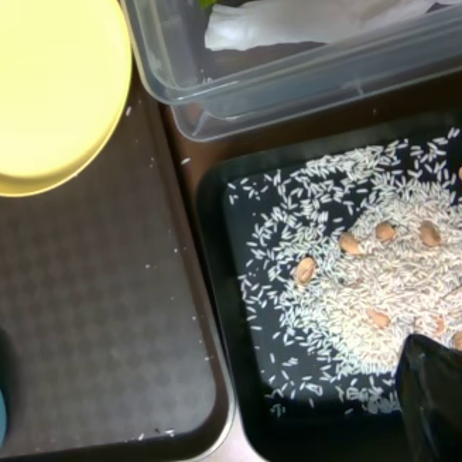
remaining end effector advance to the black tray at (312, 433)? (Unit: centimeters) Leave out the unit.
13.7
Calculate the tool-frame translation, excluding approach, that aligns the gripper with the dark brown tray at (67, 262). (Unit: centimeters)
left by 7.6, then down by 11.3
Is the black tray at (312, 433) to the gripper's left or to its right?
right
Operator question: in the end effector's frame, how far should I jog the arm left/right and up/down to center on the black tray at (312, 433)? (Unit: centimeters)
right by 9.5, then down by 18.7
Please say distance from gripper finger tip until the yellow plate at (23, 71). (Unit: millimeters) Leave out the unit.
318
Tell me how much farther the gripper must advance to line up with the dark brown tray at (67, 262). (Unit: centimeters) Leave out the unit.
22.7
